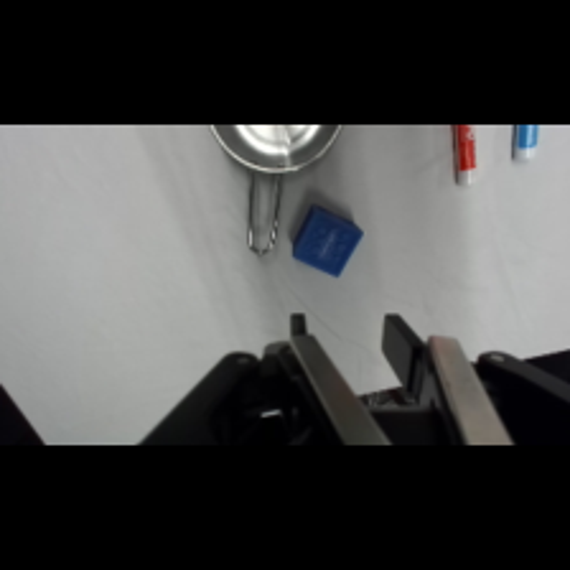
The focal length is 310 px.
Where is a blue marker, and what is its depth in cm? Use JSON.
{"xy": [520, 148], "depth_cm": 32.4}
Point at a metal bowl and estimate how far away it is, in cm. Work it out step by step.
Position in the image: (273, 148)
Edges: (225, 148), (326, 148)
Span in pixels = 326 - 225 = 101 px
True span ≈ 9.9 cm
Distance from the camera = focal length · true span / span in pixels = 310 · 9.9 / 101 = 30.4 cm
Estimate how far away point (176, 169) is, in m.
0.345
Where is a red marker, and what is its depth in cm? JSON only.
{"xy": [466, 143], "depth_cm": 32.0}
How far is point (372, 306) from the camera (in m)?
0.404
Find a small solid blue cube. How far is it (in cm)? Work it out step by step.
Position in the image: (324, 243)
Edges: (301, 228), (351, 253)
Span in pixels = √((351 - 301)² + (253 - 228)²) = 56 px
True span ≈ 5.9 cm
Distance from the camera = focal length · true span / span in pixels = 310 · 5.9 / 56 = 32.7 cm
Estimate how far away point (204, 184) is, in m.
0.351
